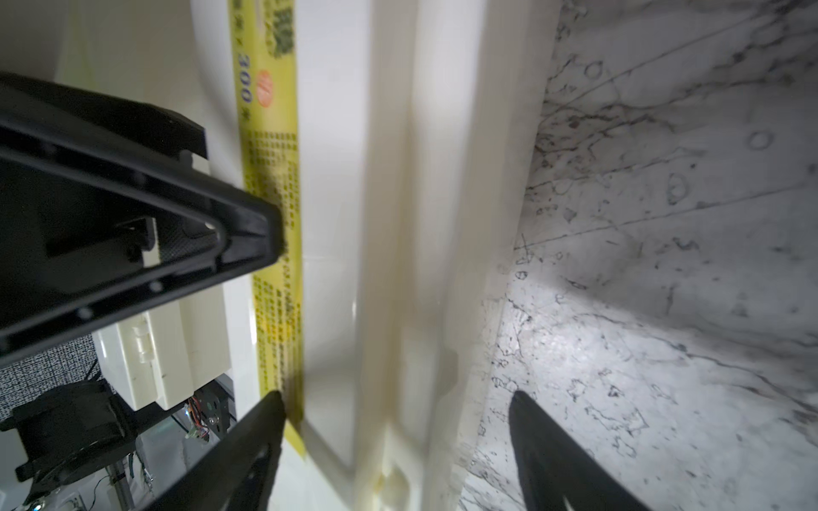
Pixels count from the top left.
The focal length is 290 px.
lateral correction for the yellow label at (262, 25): Left
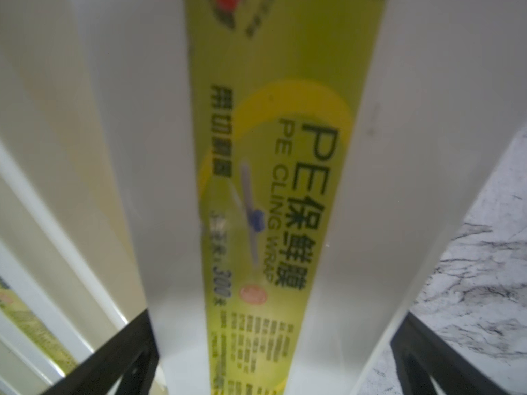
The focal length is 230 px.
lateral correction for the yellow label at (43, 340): Left
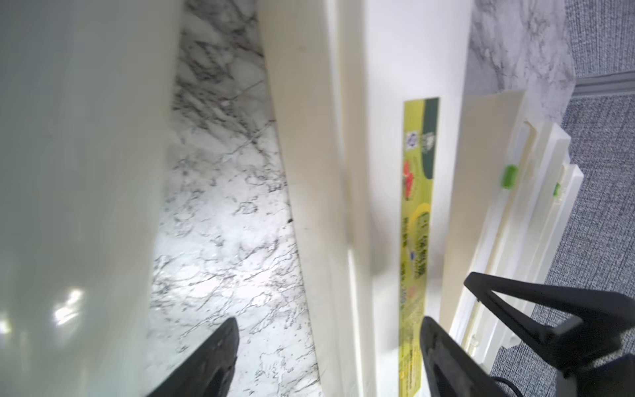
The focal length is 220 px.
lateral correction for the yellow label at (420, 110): Right
